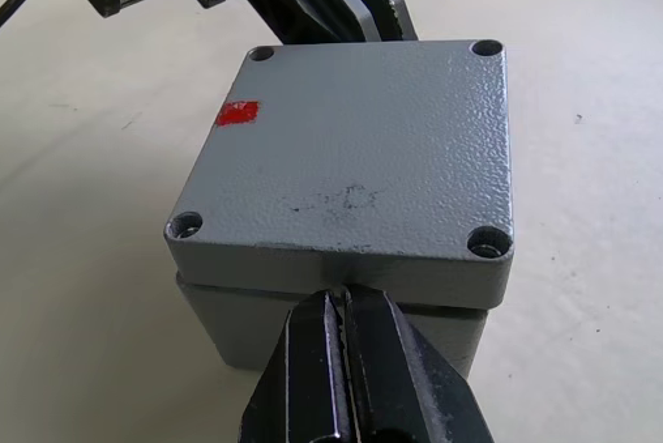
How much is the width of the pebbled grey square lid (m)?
approx. 0.068 meters
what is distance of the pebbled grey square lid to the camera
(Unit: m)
approx. 0.110 meters
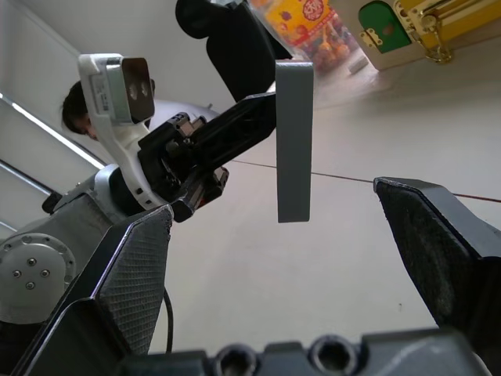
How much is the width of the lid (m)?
approx. 0.015 meters
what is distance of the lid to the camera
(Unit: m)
approx. 0.123 meters
